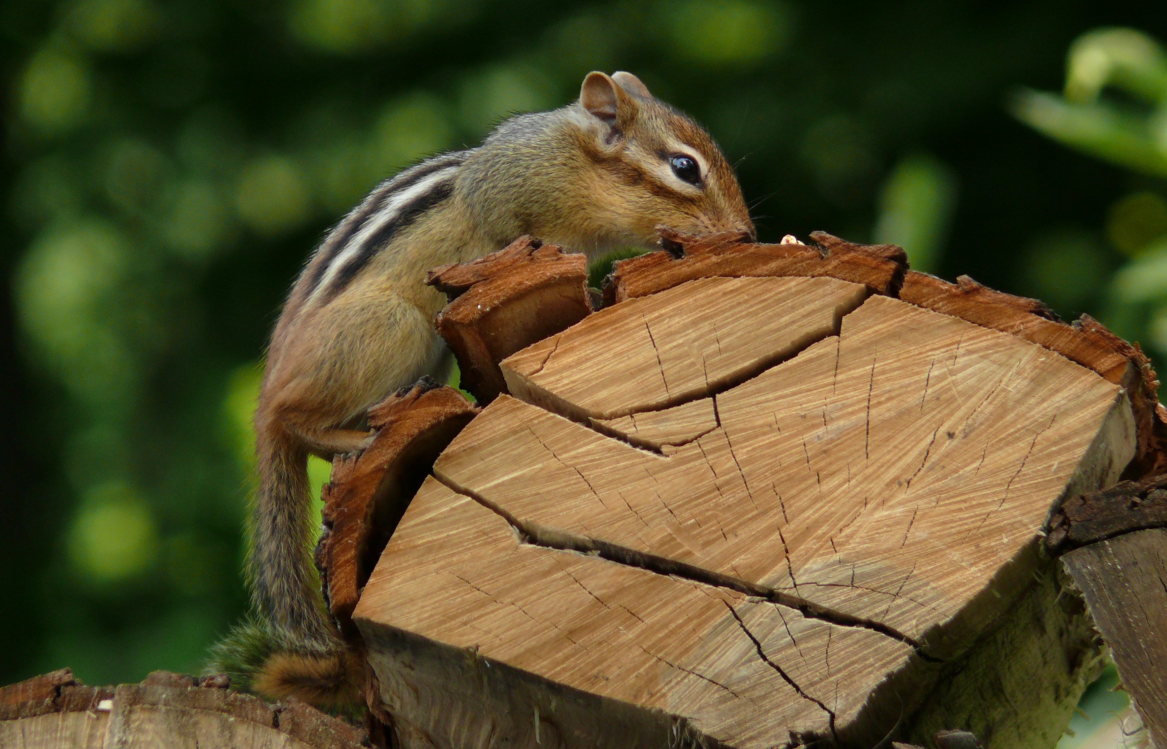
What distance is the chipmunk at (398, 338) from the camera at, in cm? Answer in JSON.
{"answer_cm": 36.7}

